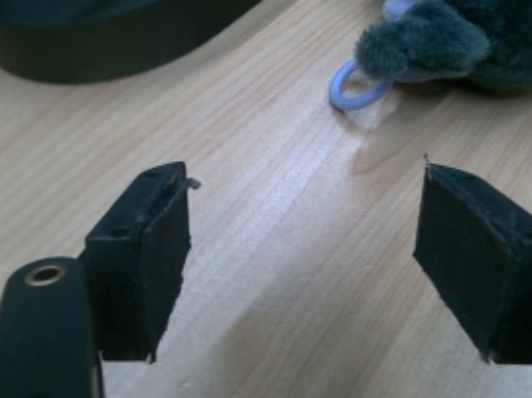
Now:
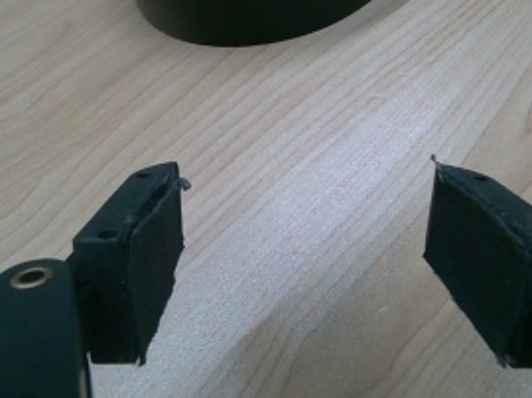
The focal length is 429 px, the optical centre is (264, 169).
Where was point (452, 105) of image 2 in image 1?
[285, 147]
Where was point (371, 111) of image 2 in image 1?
[205, 155]
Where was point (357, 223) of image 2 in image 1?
hidden
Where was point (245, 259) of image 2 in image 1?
hidden
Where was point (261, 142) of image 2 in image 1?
[86, 195]
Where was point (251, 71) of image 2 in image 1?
[88, 113]
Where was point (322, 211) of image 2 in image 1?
hidden
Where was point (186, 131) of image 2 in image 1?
[8, 184]
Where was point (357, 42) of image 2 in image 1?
[201, 78]
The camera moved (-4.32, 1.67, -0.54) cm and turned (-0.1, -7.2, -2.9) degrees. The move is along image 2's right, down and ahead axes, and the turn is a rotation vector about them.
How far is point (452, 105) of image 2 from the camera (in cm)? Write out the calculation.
Same point in image 1: (285, 147)
Lens distortion: small
Without the rotation = (285, 147) rotated by (0.1, 7.2, 2.9) degrees = (341, 148)
Shift in x = 341 − 452 = -111 px
Pixels from centre = 341 − 264 = 77 px
Depth = (focal length × move right − pixels from centre × move ahead) / shift = (429 × (-4.32) − 77 × (-0.54)) / (-111) = (-1853.28 − (-41.58)) / (-111) = -1811.7 / (-111) = 16.3 cm
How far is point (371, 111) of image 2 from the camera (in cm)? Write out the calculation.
Same point in image 1: (205, 155)
Lens distortion: small
Without the rotation = (205, 155) rotated by (0.1, 7.2, 2.9) degrees = (260, 153)
Shift in x = 260 − 371 = -111 px
Pixels from centre = 260 − 264 = -4 px
Depth = (focal length × move right − pixels from centre × move ahead) / shift = (429 × (-4.32) − (-4) × (-0.54)) / (-111) = (-1853.28 − 2.16) / (-111) = -1855.44 / (-111) = 16.7 cm
